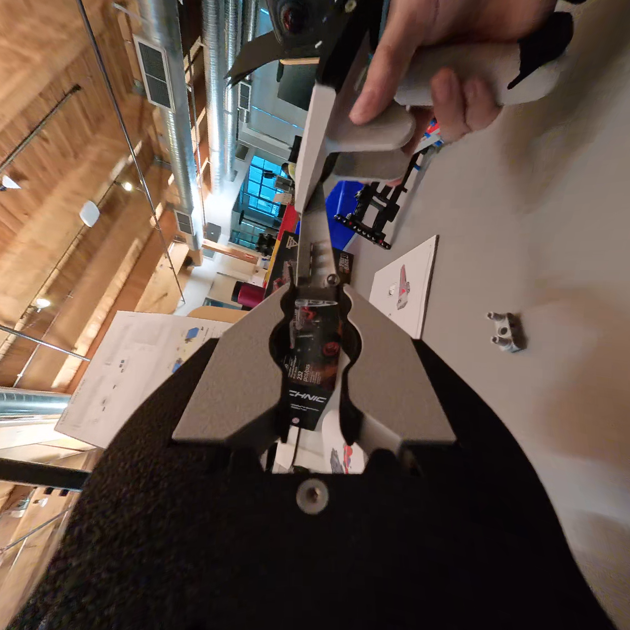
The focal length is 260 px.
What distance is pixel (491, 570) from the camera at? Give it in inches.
Pixel (491, 570) sits about 1.6 in away.
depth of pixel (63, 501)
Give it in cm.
Estimated at 437.2 cm.
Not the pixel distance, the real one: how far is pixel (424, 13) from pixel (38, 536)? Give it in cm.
Close to 667.4 cm.
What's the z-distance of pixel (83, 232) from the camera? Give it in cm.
376.0 cm or so.
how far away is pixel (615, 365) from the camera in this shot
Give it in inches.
It's roughly 4.3 in from the lens.
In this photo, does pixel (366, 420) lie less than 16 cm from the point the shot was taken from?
Yes.
